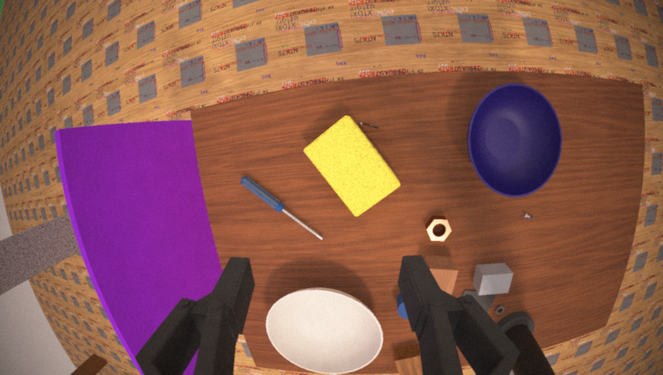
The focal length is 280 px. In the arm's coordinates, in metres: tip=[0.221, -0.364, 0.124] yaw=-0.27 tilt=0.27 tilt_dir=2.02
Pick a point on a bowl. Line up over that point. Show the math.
Bowl: at (514, 140)
Spot straight below the gripper: (355, 184)
Offset right in the picture ~ 0.229 m
Offset up in the picture ~ 0.063 m
Picture right, in the arm's axes = (cos(yaw), sin(yaw)) = (cos(-0.27), sin(-0.27)) = (0.964, -0.267)
Picture up, in the arm's axes = (-sin(yaw), cos(yaw)) = (0.267, 0.964)
Move = offset right * picture right + offset up * picture up = 0.229 * (0.964, -0.267) + 0.063 * (0.267, 0.964) = (0.238, 0.000) m
Goal = tip + move = (0.221, -0.364) + (0.238, 0.000) = (0.459, -0.364) m
Distance to move = sqrt(0.238**2 + 0.000**2) = 0.238 m
Lined up before the move (within 0.02 m)? 0.238 >= 0.02, so no
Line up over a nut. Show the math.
Nut: at (440, 233)
Spot straight below the gripper: (355, 184)
Offset right in the picture ~ 0.123 m
Offset up in the picture ~ -0.077 m
Picture right, in the arm's axes = (cos(yaw), sin(yaw)) = (cos(-0.27), sin(-0.27)) = (0.964, -0.267)
Picture up, in the arm's axes = (-sin(yaw), cos(yaw)) = (0.267, 0.964)
Move = offset right * picture right + offset up * picture up = 0.123 * (0.964, -0.267) + (-0.077) * (0.267, 0.964) = (0.098, -0.107) m
Goal = tip + move = (0.221, -0.364) + (0.098, -0.107) = (0.319, -0.471) m
Distance to move = sqrt(0.098**2 + (-0.107)**2) = 0.145 m
Lined up before the move (within 0.02 m)? 0.145 >= 0.02, so no
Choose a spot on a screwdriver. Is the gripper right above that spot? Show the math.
Screwdriver: at (271, 201)
Spot straight below the gripper: (355, 184)
Offset right in the picture ~ -0.124 m
Offset up in the picture ~ -0.033 m
Picture right, in the arm's axes = (cos(yaw), sin(yaw)) = (cos(-0.27), sin(-0.27)) = (0.964, -0.267)
Picture up, in the arm's axes = (-sin(yaw), cos(yaw)) = (0.267, 0.964)
Move = offset right * picture right + offset up * picture up = -0.124 * (0.964, -0.267) + (-0.033) * (0.267, 0.964) = (-0.128, 0.001) m
Goal = tip + move = (0.221, -0.364) + (-0.128, 0.001) = (0.093, -0.363) m
Distance to move = sqrt((-0.128)**2 + 0.001**2) = 0.128 m
Lined up (within 0.02 m)? 0.128 >= 0.02, so no
